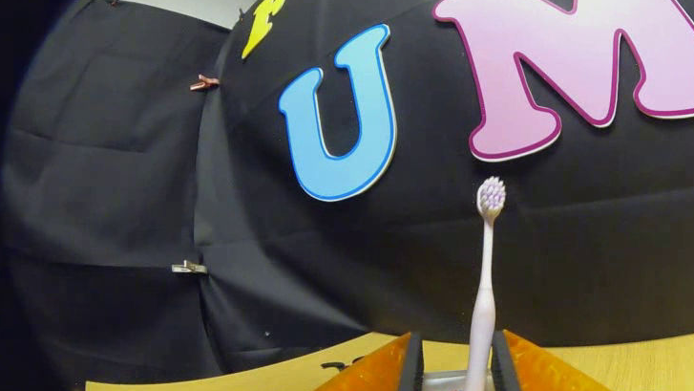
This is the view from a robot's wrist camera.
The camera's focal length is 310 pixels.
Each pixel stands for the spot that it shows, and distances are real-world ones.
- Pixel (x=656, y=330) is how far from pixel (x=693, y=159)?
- 254 millimeters
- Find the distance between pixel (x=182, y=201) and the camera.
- 1001 millimeters
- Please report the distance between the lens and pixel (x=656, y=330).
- 197 millimeters
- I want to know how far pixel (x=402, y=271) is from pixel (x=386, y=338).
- 193 millimeters
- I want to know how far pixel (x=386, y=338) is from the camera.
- 566 millimeters
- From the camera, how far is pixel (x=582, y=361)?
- 248 millimeters
